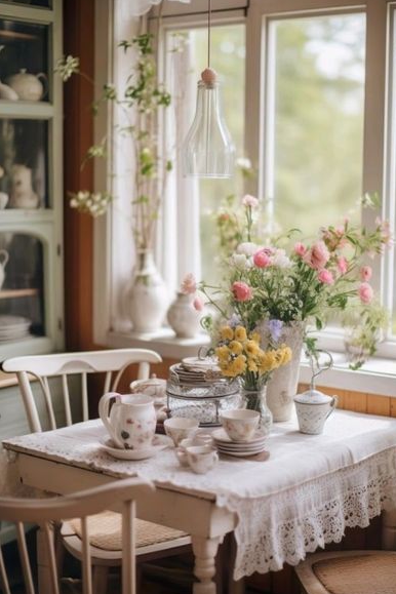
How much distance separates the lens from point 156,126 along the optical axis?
3.70 metres

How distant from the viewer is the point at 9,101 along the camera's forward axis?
3.46m

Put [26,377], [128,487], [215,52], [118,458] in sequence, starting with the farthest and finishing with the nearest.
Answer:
[215,52], [26,377], [118,458], [128,487]

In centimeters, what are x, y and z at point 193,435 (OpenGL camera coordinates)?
(-1, -36, -244)

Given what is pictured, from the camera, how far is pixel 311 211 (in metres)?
3.43

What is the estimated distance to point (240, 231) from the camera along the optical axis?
336 centimetres

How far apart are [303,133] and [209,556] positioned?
1.81 meters

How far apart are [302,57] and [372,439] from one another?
1.46 meters

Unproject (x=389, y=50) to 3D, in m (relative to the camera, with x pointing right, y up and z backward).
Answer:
(0.64, 0.83, -3.13)

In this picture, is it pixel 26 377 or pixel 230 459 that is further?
pixel 26 377

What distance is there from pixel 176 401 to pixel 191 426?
18 centimetres

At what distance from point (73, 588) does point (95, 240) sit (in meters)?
1.34

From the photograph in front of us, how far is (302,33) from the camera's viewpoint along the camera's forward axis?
335cm

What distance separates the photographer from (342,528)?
2.48 m

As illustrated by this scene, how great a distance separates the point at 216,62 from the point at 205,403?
5.06 feet

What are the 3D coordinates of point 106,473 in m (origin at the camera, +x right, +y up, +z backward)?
(-0.23, -0.43, -2.31)

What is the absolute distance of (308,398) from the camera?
8.61 ft

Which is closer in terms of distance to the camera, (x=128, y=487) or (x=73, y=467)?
(x=128, y=487)

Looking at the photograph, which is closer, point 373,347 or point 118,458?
point 118,458

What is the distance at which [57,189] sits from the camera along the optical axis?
3647 mm

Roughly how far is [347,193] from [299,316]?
2.67 feet

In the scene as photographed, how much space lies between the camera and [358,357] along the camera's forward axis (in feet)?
10.1

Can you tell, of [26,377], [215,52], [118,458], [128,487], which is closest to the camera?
[128,487]
